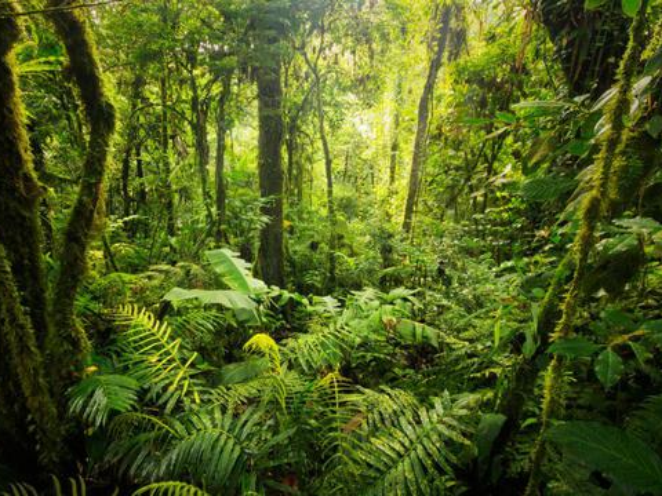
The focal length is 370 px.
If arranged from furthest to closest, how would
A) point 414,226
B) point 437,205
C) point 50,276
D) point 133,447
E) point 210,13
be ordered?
point 437,205 > point 414,226 > point 210,13 > point 50,276 > point 133,447

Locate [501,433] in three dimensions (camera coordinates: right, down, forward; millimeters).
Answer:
(825, 913, 1911)

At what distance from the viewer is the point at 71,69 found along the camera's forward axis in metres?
1.99

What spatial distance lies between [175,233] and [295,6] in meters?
3.39

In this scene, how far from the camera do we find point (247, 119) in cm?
1075

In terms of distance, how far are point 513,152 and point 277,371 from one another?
3.18m

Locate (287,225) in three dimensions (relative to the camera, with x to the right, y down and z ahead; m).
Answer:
(-0.78, -0.40, 6.34)

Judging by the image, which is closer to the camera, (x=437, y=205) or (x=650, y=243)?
(x=650, y=243)

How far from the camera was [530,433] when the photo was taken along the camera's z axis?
215cm

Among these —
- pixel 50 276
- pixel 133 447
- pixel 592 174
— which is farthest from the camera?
pixel 50 276

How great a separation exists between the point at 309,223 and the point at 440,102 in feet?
11.0

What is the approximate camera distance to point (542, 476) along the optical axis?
68.4 inches

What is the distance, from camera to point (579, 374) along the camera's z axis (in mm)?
2120

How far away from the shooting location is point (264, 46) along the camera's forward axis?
14.3 feet

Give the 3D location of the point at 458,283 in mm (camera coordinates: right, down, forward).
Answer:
(1394, 392, 4271)

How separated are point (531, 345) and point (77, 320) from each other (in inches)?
90.5

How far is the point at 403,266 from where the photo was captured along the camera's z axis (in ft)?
17.1

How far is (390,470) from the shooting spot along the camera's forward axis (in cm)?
179

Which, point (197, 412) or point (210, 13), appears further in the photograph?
point (210, 13)

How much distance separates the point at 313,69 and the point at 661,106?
538cm

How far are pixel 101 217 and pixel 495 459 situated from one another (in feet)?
8.26

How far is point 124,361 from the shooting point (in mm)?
2345

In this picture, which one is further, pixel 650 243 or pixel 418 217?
pixel 418 217
